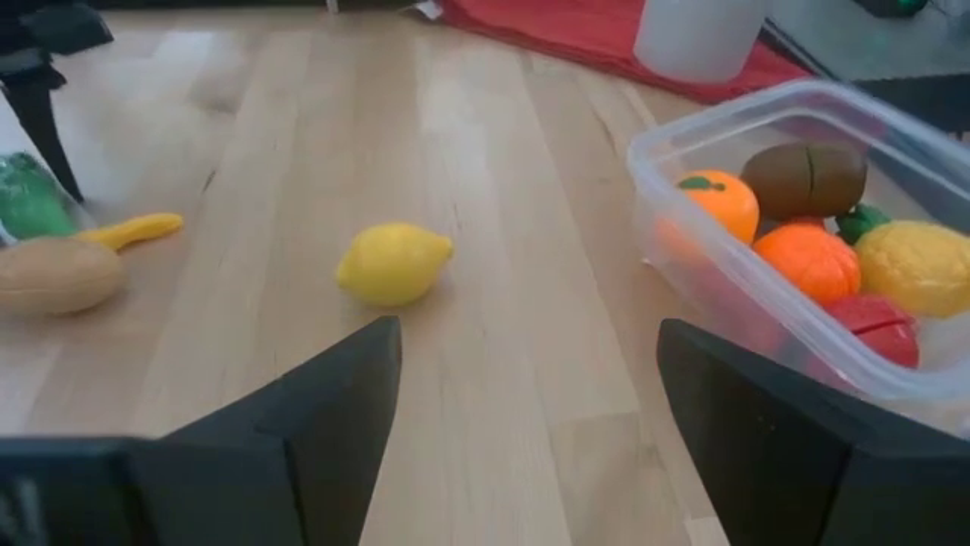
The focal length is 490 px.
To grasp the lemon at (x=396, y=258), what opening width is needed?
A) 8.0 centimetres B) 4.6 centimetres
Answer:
B
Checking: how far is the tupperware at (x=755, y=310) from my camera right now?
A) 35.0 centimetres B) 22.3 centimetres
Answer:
B
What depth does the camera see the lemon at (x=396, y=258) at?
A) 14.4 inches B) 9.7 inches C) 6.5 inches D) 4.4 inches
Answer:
B
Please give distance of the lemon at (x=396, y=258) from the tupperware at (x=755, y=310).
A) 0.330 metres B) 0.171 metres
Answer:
B
